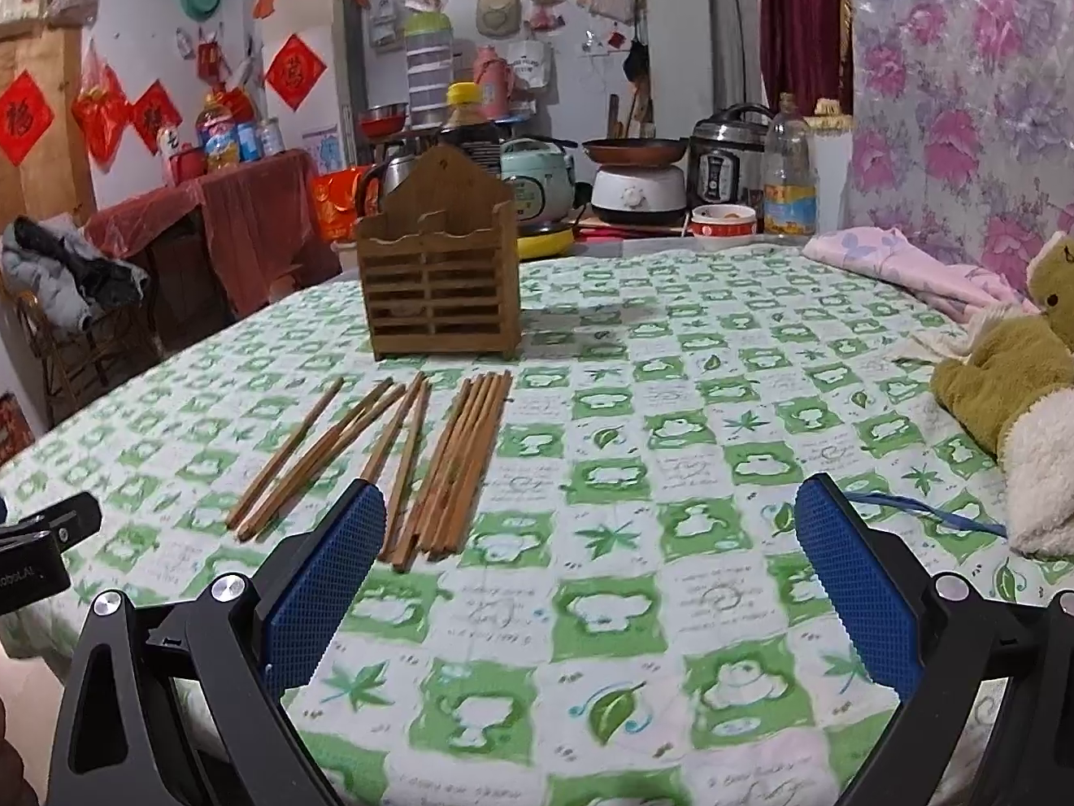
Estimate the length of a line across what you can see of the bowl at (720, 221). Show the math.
Real size ~ 12.0 cm
Opposite edges: (690, 221), (757, 221)
Apparent size = 757 - 690 = 67 px
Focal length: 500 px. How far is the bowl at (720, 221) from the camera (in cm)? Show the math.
Depth = focal length * real size / apparent size = 500 * 12.0 / 67 = 89.6 cm
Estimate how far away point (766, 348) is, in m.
0.43
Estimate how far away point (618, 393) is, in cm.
37.7
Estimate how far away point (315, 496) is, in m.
0.26
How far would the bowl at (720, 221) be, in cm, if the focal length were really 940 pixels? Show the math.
Depth = focal length * real size / apparent size = 940 * 12.0 / 67 = 168.4 cm
